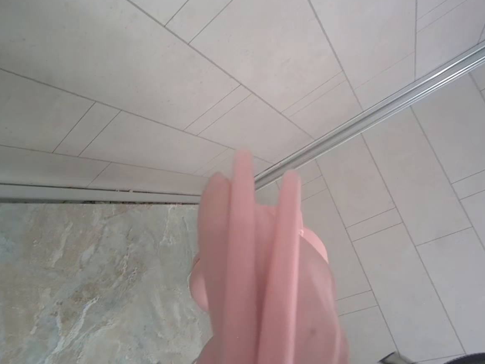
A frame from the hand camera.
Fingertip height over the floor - 39 centimeters
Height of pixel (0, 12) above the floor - 25 centimeters
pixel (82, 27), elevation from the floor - 28 centimeters
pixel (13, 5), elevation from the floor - 26 centimeters
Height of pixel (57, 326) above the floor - 0 centimeters
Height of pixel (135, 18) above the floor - 31 centimeters
